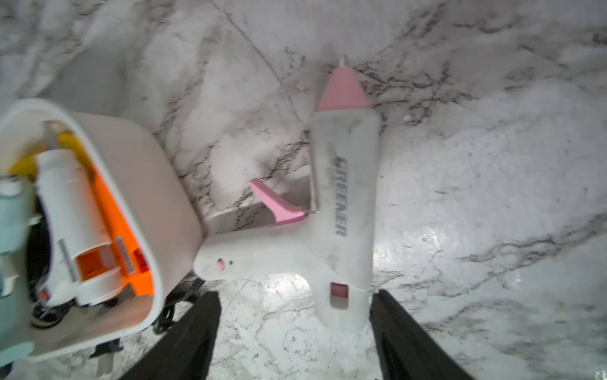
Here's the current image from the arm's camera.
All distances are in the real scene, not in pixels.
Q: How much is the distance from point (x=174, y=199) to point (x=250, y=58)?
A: About 11.9 cm
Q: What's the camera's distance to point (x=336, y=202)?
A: About 12.3 cm
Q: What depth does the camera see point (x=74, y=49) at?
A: About 19.5 cm
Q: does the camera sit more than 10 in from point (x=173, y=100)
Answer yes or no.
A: No
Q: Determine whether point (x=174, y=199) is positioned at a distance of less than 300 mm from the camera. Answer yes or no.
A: Yes
